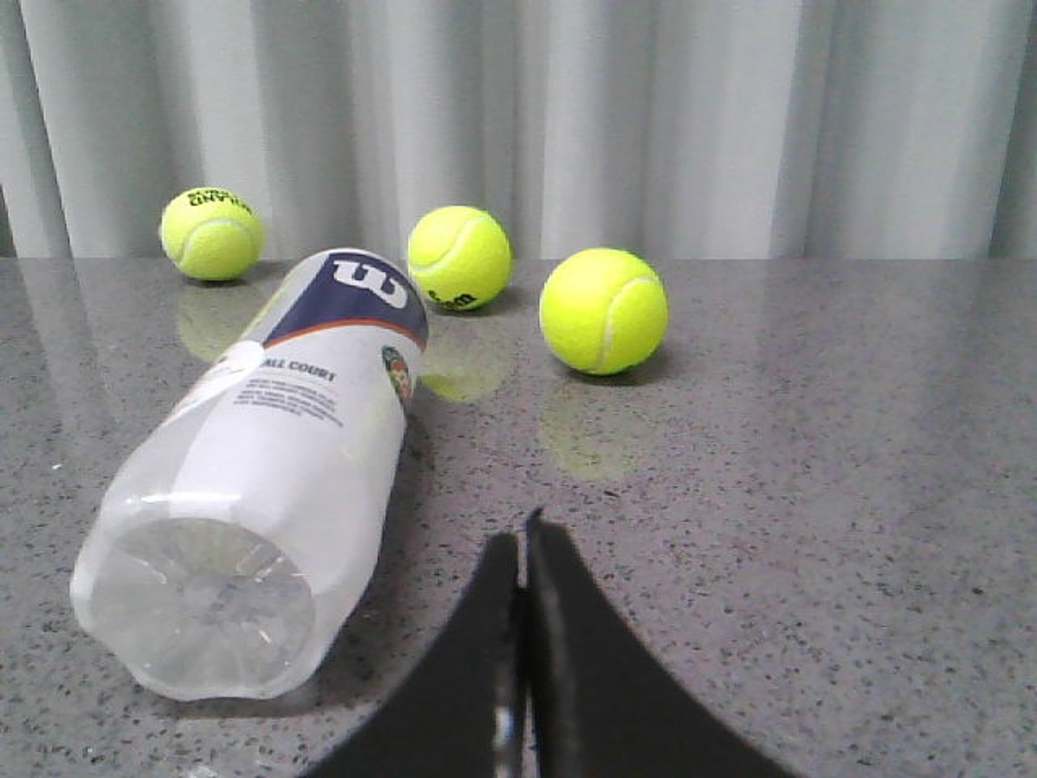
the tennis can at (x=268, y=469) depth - 20.3 cm
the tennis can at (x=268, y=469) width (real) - 7.0 cm
